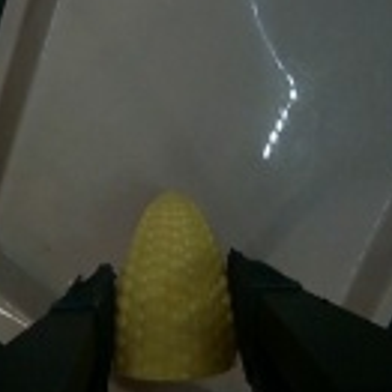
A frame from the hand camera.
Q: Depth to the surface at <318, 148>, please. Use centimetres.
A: Approximately 17.3 cm
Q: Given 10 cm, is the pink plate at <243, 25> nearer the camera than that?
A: No
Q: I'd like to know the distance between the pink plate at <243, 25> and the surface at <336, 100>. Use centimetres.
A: Approximately 3.8 cm
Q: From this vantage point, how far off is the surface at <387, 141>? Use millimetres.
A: Approximately 175 mm
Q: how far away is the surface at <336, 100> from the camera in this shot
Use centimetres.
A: Approximately 17.2 cm
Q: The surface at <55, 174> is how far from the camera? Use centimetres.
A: Approximately 16.7 cm
